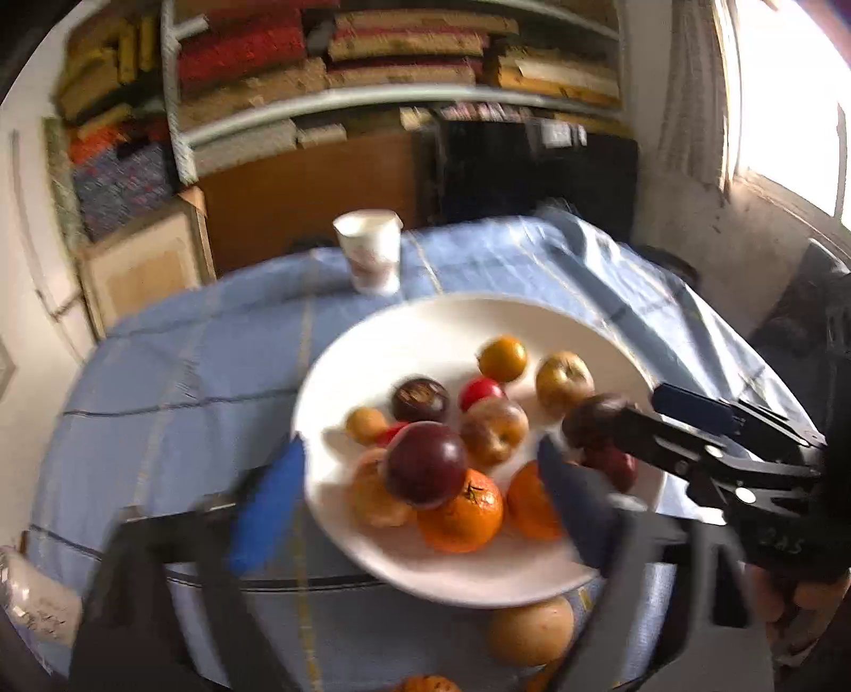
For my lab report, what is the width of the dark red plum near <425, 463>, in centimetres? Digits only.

4

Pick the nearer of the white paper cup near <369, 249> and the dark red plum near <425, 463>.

dark red plum

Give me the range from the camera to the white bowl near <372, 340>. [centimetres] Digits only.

27

